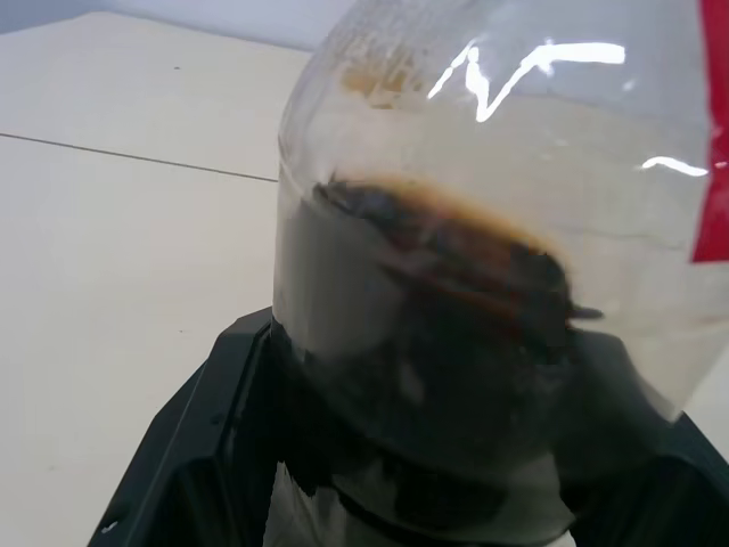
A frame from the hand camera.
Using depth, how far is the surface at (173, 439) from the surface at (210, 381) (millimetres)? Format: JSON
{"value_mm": 9}

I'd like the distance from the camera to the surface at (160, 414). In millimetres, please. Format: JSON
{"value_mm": 64}

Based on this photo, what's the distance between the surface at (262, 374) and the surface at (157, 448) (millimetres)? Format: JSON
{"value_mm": 18}

